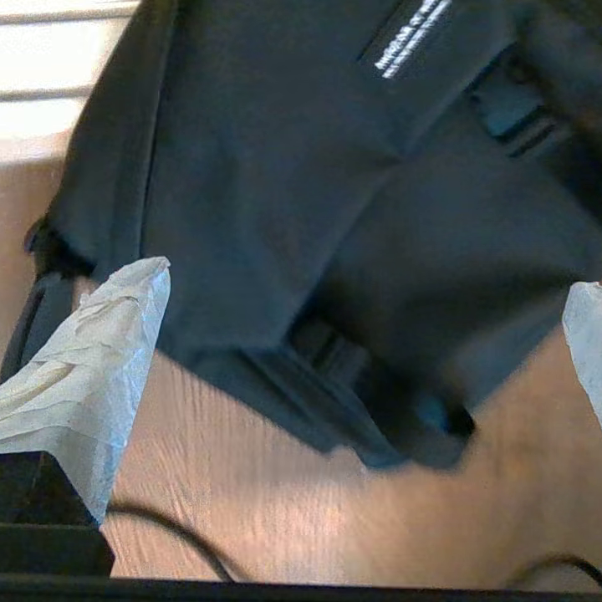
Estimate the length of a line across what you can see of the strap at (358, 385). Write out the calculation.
Physical span ≈ 12.3 cm
Edge pixels: (289, 343), (464, 449)
Span in pixels = √((464 - 289)² + (449 - 343)²) = 205 px
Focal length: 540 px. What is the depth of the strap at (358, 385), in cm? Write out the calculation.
Distance = focal length × physical span / span in pixels = 540 × 12.3 / 205 = 32.4 cm
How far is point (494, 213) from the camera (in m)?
0.300
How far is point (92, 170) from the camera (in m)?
0.307
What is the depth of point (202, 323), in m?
0.334
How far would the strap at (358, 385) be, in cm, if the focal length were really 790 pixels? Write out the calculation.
Distance = focal length × physical span / span in pixels = 790 × 12.3 / 205 = 47.4 cm
